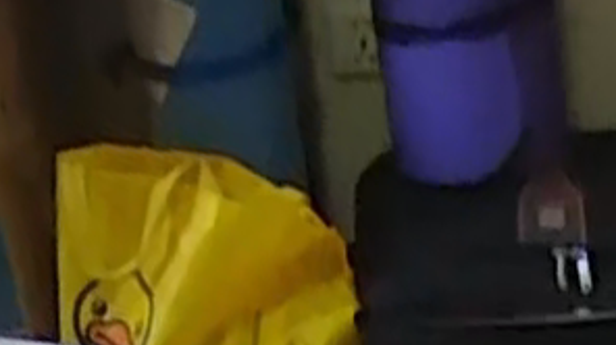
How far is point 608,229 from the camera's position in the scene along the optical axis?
1445 millimetres

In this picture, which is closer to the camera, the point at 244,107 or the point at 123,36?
the point at 123,36

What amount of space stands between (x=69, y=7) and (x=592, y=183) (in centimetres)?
57.9

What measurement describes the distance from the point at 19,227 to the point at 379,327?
1.284 ft

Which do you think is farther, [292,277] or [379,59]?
[379,59]

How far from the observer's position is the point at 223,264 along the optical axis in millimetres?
1474

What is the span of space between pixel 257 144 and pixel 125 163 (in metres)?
0.326

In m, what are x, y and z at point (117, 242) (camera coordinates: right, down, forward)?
(-0.202, 0.074, 1.464)

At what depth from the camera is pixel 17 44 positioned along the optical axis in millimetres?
1466

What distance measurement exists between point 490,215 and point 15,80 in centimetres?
52.5

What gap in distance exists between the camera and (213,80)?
158.2 cm

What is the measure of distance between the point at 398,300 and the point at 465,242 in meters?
0.095

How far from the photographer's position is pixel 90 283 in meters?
1.458

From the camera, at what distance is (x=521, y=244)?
4.739 ft

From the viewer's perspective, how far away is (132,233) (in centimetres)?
145.8

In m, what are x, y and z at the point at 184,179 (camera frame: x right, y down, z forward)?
(-0.125, 0.007, 1.403)

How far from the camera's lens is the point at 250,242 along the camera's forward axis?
144.9cm

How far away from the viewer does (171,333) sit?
1.543 meters

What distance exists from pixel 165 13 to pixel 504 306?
471 mm

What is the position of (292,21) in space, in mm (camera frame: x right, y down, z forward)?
(-19, -179, 1656)
